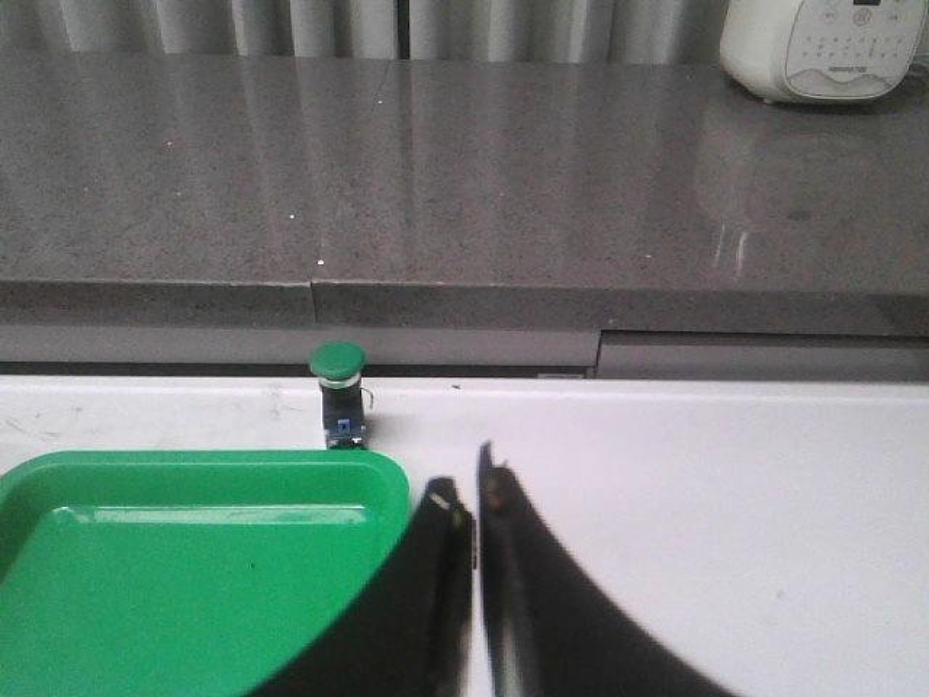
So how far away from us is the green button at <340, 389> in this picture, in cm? about 49.1cm
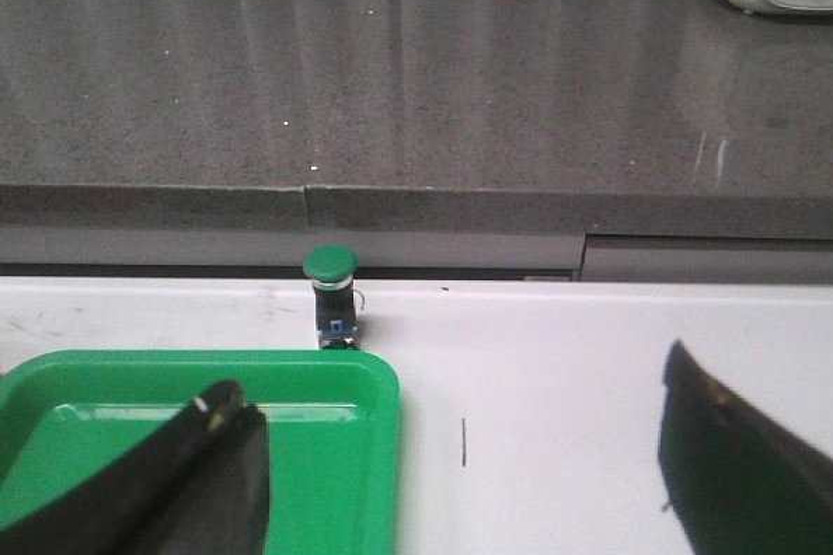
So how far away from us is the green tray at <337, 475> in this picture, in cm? about 43.1cm
